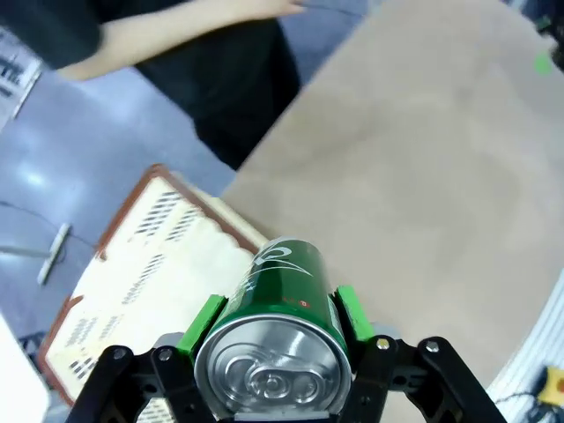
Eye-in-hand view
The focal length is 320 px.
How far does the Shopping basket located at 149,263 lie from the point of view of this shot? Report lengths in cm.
That's 49.8cm.
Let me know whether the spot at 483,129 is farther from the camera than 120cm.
no
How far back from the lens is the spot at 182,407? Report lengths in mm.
The depth is 74mm.
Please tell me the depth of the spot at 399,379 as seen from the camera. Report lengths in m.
I'd say 0.098m.
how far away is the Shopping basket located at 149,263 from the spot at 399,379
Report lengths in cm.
I get 47.8cm.
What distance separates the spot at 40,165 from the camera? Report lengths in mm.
1882mm, roughly.
